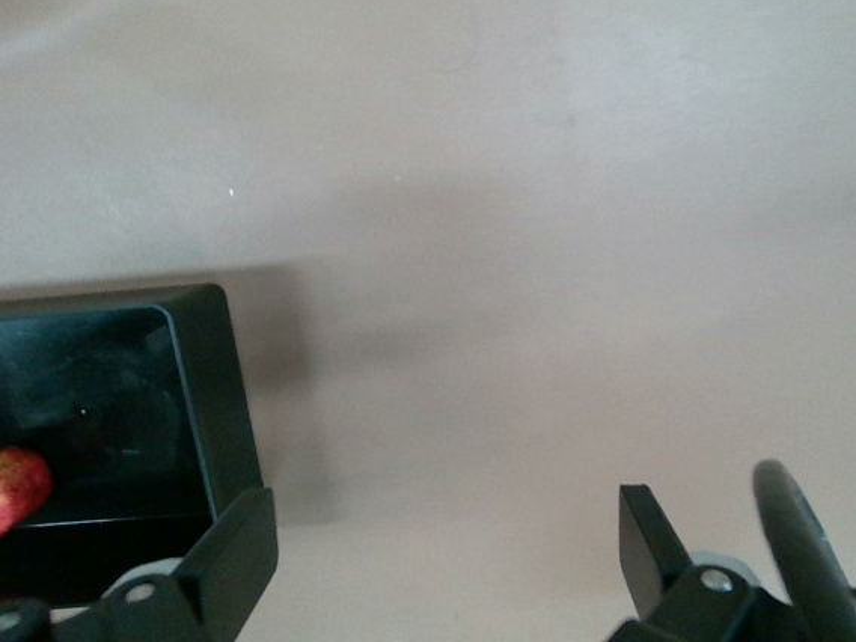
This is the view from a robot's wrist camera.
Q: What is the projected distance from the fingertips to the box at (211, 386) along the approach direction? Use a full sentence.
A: Counting only the direction the gripper points, the box at (211, 386) is ahead of the jaw tips by 285 millimeters.
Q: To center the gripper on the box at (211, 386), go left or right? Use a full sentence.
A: To line up with the box at (211, 386), the gripper must shift left.
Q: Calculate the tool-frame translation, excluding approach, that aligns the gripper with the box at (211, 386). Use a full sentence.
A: The sideways and vertical offset from the gripper's axis to the box at (211, 386) is 200 millimeters to the left and 54 millimeters down.
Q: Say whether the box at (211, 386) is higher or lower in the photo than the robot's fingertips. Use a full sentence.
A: In the photo, the box at (211, 386) appears higher than the robot's fingertips.
